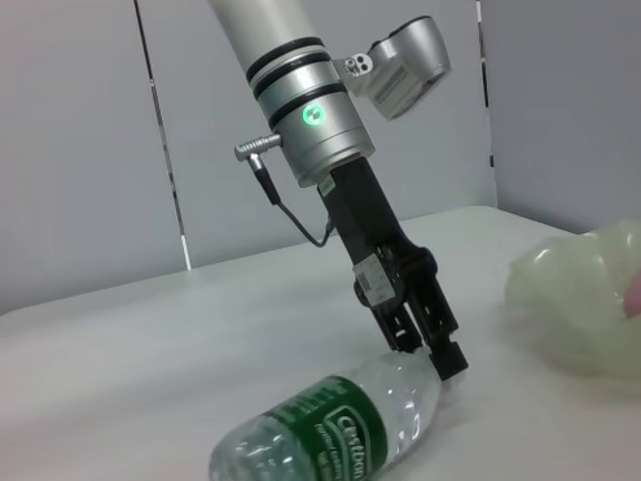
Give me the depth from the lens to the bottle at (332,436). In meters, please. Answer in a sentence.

The photo places the bottle at (332,436) at a depth of 0.406 m.

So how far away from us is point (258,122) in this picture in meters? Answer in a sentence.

The range from the camera to point (258,122) is 0.919 m.

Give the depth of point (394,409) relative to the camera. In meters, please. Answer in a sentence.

The depth at point (394,409) is 0.445 m.

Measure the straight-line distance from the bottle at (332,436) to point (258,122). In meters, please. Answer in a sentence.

The actual distance between the bottle at (332,436) and point (258,122) is close to 0.571 m.

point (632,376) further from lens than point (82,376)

No.

